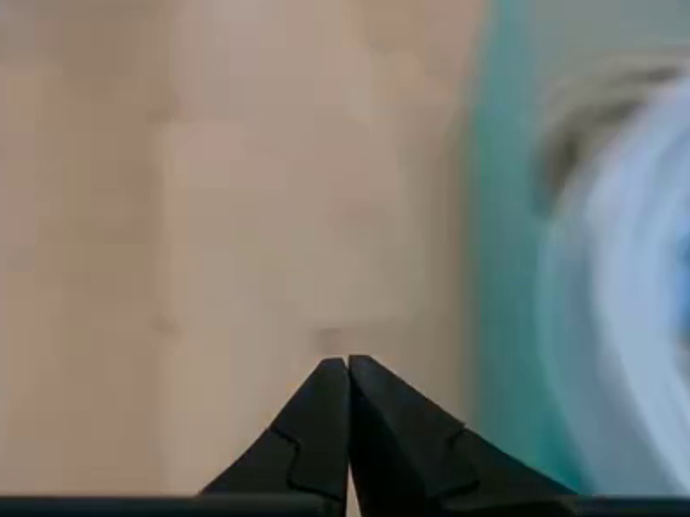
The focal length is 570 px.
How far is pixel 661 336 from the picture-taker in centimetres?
11.7

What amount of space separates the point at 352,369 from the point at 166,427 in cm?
8.7

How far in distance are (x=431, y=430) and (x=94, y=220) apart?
0.544 feet

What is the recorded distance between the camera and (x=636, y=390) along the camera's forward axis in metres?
0.111

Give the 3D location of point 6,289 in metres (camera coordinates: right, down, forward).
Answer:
(-0.115, 0.011, 0.178)

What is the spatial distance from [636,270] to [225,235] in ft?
0.423

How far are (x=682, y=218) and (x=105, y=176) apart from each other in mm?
186

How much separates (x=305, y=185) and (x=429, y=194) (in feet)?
0.154

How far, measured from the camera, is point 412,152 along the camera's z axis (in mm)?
230

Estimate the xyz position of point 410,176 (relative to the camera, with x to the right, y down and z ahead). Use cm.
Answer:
(2.4, -3.1, 22.3)

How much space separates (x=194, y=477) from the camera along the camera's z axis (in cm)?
15.2

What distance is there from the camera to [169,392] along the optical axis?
165 millimetres

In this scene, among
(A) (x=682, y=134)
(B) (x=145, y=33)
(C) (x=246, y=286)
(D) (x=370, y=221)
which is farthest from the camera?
(B) (x=145, y=33)

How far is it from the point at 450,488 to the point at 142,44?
10.07 inches

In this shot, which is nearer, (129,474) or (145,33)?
(129,474)

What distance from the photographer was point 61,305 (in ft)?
0.581

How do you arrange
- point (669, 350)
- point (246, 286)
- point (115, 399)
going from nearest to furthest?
point (669, 350) < point (115, 399) < point (246, 286)

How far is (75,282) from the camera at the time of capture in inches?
7.19

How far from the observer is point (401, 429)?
0.073 m

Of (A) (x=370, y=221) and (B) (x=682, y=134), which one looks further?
(A) (x=370, y=221)

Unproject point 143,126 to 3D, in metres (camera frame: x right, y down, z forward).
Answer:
(-0.084, -0.055, 0.227)

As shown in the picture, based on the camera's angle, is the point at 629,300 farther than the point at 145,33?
No

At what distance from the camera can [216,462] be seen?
0.155 m
